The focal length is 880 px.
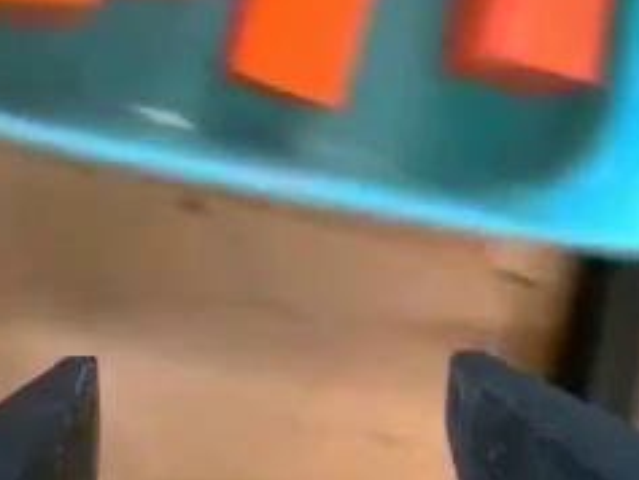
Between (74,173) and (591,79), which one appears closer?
(74,173)

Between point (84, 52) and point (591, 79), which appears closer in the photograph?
point (84, 52)

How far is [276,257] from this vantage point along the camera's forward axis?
24.5cm

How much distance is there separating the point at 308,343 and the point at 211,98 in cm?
7.4

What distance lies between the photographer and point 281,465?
0.247 m

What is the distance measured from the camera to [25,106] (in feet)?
0.694

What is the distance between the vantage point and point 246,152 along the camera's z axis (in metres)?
0.237

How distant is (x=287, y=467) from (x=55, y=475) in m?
0.174

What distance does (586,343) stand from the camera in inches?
10.67

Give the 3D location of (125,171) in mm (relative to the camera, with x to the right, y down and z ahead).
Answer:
(-51, -18, 224)

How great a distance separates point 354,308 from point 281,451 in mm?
45

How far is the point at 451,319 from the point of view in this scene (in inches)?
10.58

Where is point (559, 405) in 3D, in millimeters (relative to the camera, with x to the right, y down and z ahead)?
(24, 17, 93)

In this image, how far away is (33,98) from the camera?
8.36 inches

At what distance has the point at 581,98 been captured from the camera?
0.882 feet

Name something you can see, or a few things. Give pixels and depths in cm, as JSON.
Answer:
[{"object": "teal tray", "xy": [346, 157], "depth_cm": 25.1}]

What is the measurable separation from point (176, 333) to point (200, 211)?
33 millimetres
